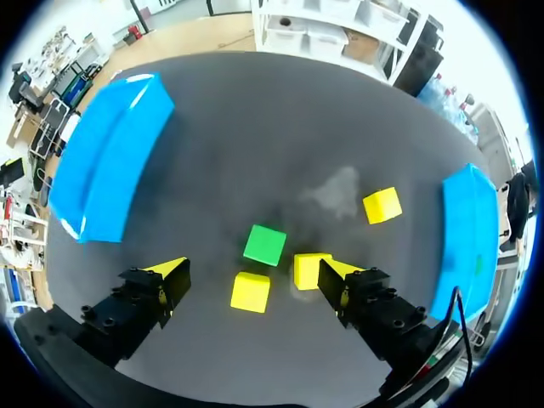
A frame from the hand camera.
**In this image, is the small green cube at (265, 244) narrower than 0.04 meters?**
Yes

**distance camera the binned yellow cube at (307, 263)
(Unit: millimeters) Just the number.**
137

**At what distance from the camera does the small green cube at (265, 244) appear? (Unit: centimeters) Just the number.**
14

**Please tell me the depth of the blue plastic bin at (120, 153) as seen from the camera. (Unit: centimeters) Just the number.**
15

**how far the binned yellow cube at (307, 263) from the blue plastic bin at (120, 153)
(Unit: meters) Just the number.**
0.22

